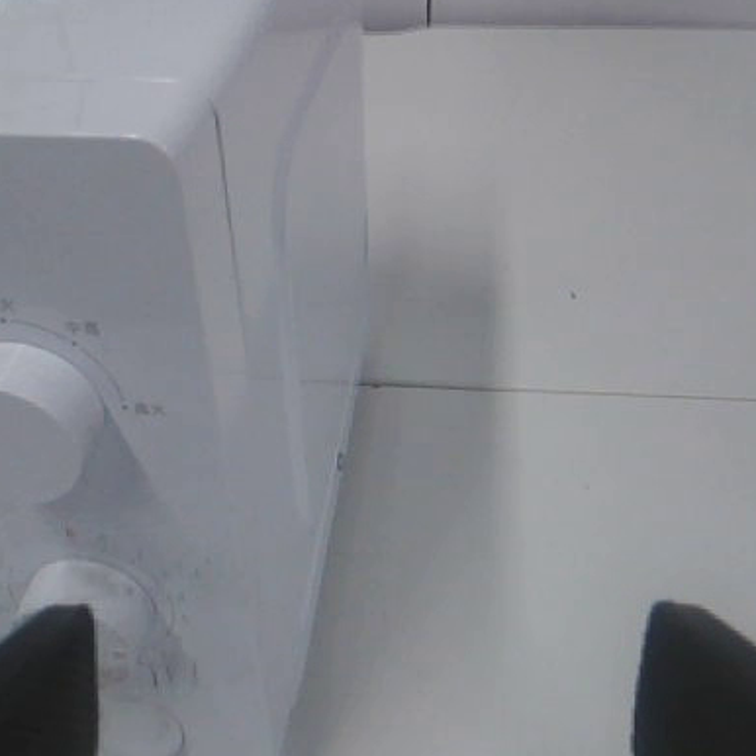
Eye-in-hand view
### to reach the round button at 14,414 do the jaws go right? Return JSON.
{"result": false}

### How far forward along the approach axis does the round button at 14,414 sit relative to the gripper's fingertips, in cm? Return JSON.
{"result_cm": 10.9}

